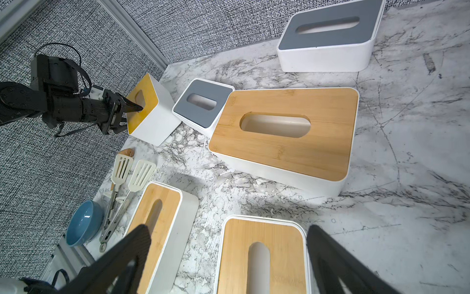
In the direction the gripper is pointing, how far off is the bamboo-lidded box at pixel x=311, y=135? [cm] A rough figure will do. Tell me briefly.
14 centimetres from the fingertips.
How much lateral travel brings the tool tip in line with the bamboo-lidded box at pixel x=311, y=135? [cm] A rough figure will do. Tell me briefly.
Should be 11 centimetres right.
